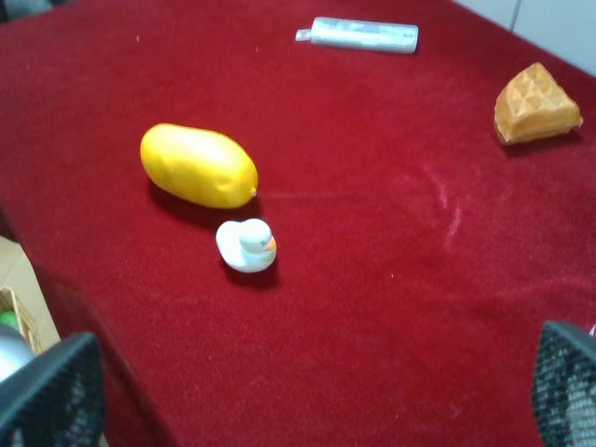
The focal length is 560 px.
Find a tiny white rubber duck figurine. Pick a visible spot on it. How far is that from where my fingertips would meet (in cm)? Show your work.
Where the fingertips would meet: at (318, 370), depth ≈ 12.0 cm
Tiny white rubber duck figurine: at (247, 246), depth ≈ 44.0 cm
Forward = object depth − fingertip depth = 44.0 − 12.0 = 32.0 cm
Right of the fingertips ≈ -4.4 cm
Down from the fingertips ≈ -1.5 cm
Straight-line distance = √(forward² + right² + down²) = √(32.0² + (-4.4)² + (-1.5)²) = 32.3 cm
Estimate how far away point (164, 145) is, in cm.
49.0
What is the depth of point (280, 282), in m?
0.46
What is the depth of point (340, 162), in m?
0.55
